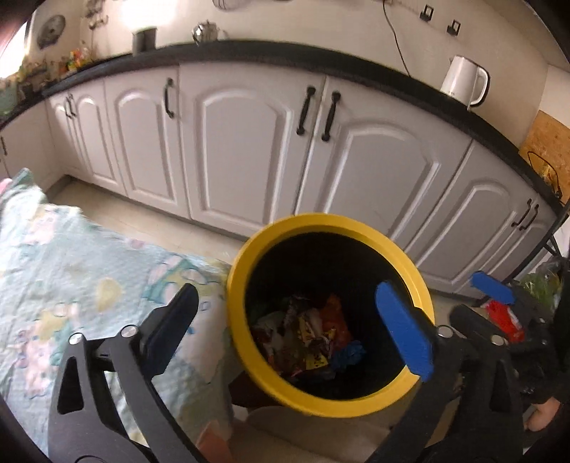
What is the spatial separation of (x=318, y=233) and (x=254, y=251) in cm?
10.8

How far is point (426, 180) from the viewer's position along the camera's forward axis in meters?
0.478

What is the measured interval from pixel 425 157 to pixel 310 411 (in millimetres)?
553

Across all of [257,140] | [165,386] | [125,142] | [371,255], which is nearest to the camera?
[165,386]

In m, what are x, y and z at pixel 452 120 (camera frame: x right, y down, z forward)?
(0.382, -0.241, 0.345)

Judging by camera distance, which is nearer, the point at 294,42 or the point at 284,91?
the point at 284,91

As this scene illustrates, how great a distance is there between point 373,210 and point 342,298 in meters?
0.302

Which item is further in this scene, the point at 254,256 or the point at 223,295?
the point at 254,256

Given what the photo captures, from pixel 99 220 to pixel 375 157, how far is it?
4.069ft

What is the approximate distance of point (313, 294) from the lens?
16.31 inches

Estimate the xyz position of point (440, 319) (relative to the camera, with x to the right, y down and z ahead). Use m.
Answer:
(0.714, 0.425, 0.756)

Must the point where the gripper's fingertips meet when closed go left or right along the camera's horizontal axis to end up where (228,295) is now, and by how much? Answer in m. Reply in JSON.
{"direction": "left", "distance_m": 0.054}

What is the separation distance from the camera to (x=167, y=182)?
719 mm

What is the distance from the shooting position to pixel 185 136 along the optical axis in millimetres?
572

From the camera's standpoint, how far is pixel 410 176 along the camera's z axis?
0.487 metres

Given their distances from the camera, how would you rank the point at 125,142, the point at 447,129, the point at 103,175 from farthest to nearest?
the point at 103,175 → the point at 125,142 → the point at 447,129

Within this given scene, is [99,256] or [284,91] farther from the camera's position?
[284,91]

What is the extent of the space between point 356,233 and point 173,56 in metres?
0.614

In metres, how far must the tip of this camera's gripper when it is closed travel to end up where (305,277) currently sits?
0.266

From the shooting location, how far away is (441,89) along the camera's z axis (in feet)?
1.928

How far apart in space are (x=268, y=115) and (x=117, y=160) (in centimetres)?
71.5

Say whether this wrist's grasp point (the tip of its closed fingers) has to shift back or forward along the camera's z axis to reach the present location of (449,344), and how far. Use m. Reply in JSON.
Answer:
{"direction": "back", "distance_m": 0.075}

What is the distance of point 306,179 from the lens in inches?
22.92

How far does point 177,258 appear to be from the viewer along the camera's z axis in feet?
0.655

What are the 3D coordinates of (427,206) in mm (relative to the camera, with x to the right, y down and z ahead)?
(404, -58, 524)

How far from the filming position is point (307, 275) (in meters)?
0.382

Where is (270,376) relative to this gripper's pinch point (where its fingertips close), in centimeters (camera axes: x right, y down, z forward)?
(-1.2, 9.5, 2.8)
